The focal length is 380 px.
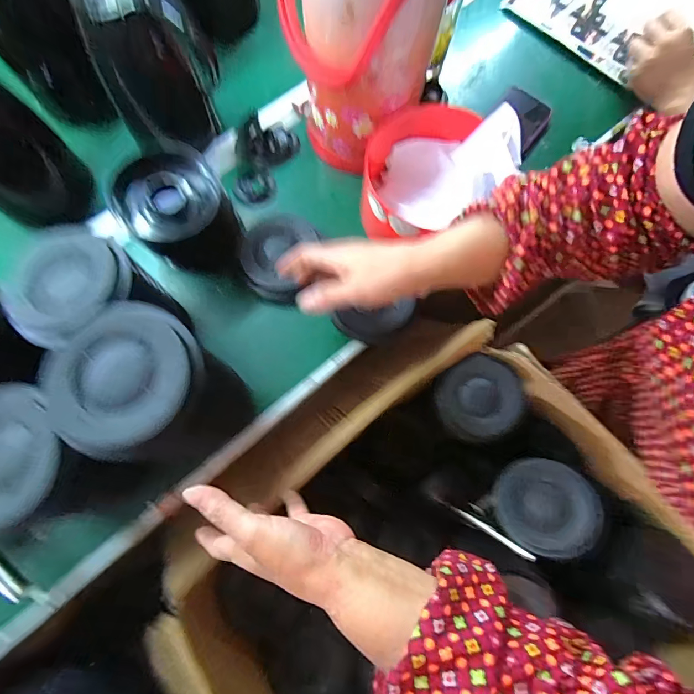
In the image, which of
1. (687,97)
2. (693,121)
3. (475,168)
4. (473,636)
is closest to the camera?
(473,636)

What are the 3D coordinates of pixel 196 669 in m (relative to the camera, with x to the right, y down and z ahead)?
(-0.180, 0.384, 0.440)

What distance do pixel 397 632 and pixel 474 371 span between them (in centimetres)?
39.3

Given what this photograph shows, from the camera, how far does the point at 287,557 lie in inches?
9.94

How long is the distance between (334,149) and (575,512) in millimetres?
608

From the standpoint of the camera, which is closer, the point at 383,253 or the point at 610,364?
the point at 383,253

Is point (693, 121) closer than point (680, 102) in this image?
Yes

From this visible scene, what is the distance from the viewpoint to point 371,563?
0.269 metres

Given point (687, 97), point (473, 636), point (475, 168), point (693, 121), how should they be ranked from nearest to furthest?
point (473, 636) < point (693, 121) < point (475, 168) < point (687, 97)

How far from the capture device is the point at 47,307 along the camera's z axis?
13.99 inches

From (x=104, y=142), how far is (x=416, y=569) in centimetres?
66.0

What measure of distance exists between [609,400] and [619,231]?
377mm

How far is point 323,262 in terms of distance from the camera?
366 mm

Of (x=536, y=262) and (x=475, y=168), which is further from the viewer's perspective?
(x=475, y=168)

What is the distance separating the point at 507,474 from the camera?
55.4 cm

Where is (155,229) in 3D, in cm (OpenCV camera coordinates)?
(-22.7, -13.9, 44.1)

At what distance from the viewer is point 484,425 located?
0.544m

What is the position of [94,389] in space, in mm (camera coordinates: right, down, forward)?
(-200, 33, 294)

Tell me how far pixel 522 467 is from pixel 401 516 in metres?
0.199

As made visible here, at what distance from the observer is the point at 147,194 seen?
1.423 ft

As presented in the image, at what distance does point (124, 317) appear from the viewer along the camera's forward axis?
310 mm

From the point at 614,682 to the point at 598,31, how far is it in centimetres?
87.6

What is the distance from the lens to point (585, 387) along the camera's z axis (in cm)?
64.8
